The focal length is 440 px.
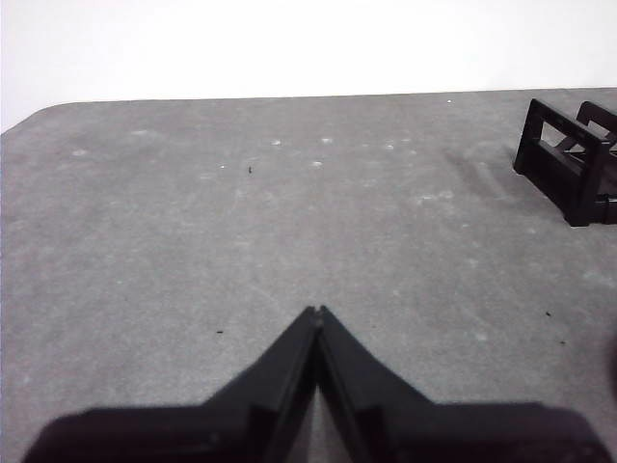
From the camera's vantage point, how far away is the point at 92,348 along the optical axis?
277mm

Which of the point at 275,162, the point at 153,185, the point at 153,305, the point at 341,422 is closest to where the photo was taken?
the point at 341,422

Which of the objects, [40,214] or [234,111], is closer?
[40,214]

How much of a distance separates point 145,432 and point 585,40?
2.830 feet

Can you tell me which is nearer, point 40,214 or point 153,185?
point 40,214

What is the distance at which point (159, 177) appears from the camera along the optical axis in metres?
0.478

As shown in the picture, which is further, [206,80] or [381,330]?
[206,80]

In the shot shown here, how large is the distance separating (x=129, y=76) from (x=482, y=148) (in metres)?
0.546

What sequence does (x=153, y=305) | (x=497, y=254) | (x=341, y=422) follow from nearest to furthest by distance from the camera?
(x=341, y=422) < (x=153, y=305) < (x=497, y=254)

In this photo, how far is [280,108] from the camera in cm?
67.5

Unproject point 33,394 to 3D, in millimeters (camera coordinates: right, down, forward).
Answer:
(-160, 92, 249)

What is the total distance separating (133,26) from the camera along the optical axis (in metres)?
0.662

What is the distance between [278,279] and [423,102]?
1.548 feet

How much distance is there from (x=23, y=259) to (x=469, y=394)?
34.7 cm

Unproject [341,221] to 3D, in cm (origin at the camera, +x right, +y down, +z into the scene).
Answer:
(2.4, -1.0, 39.8)

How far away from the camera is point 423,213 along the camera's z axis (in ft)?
1.335

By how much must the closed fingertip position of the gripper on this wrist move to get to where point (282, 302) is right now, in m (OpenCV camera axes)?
(-0.024, 0.020, 0.186)

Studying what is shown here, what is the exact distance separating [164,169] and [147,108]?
239 millimetres

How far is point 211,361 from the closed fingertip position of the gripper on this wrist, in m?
0.165

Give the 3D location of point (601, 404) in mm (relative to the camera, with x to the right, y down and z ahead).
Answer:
(155, 94, 238)

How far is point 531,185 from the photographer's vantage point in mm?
450

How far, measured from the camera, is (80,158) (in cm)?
52.4

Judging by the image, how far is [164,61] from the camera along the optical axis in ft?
2.268

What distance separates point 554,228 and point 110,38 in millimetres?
661

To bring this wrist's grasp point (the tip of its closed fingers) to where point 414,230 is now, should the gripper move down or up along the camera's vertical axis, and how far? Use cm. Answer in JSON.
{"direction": "up", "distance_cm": 3.1}

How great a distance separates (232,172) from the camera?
0.487 metres

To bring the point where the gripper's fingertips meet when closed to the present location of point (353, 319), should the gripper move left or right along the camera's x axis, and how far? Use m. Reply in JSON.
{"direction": "right", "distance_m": 0.024}
